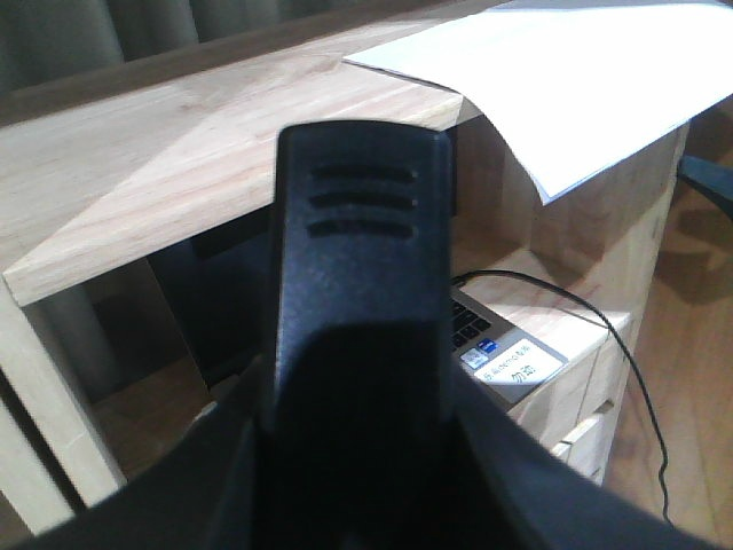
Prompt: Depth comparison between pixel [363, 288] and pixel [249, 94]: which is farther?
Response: Pixel [249, 94] is the more distant one.

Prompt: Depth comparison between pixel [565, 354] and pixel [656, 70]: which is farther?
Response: Pixel [565, 354] is the more distant one.

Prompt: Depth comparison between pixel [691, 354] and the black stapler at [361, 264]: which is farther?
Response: Pixel [691, 354] is the more distant one.

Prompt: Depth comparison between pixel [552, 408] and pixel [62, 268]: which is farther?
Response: Pixel [552, 408] is the more distant one.

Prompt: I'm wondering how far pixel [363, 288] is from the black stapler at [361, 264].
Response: roughly 0.4 cm

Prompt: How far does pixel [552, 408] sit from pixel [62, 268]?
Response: The distance is about 55.0 cm.

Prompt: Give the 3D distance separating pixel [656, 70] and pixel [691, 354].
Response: Looks like 41.0 cm.

